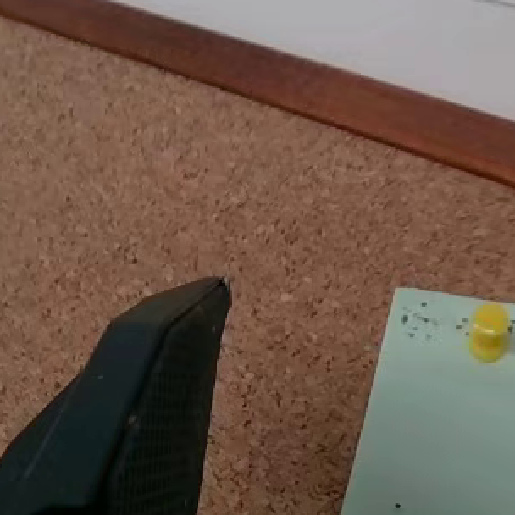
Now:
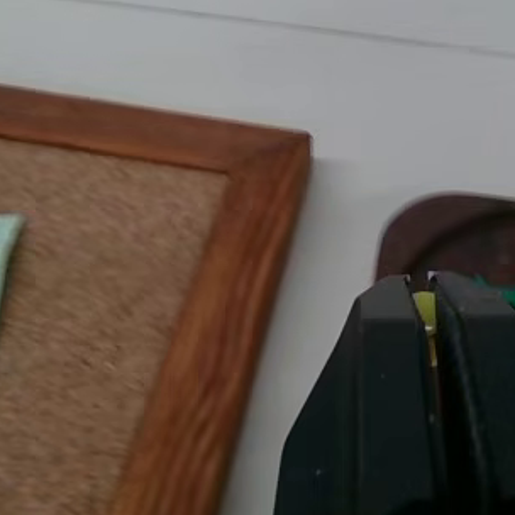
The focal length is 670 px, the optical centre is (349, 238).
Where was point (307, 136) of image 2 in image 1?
out of view
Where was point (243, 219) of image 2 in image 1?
out of view
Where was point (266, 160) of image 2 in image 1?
out of view
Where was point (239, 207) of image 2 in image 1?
out of view
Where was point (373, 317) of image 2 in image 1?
on the gripper
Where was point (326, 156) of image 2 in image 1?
out of view
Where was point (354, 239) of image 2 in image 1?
out of view
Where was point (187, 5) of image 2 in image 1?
out of view
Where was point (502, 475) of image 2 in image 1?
on the gripper
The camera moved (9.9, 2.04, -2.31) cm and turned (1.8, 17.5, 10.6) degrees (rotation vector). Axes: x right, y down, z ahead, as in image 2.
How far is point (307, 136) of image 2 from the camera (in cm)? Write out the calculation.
Match in image 1: out of view, so can't triangulate
Depth ≈ 18.4 cm
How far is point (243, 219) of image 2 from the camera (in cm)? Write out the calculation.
Match in image 1: out of view, so can't triangulate
Depth ≈ 16.6 cm
